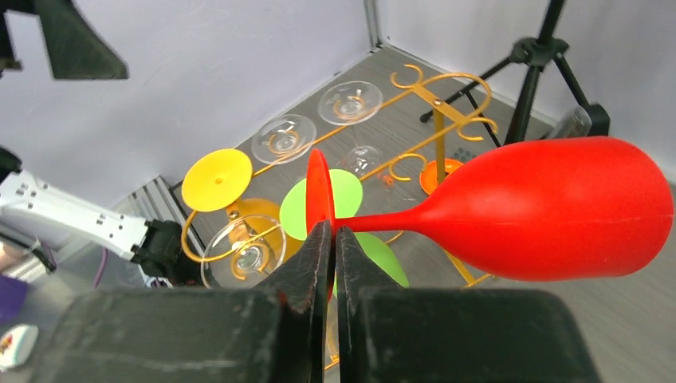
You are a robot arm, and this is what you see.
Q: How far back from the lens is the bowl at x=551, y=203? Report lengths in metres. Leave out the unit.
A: 0.157
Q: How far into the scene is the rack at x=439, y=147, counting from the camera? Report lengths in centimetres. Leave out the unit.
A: 38.8
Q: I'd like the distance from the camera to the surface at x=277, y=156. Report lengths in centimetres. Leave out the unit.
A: 35.1
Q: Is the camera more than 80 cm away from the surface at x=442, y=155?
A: no
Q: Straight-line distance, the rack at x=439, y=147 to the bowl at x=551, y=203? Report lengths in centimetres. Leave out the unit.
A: 23.8
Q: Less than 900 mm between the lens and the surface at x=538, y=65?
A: yes
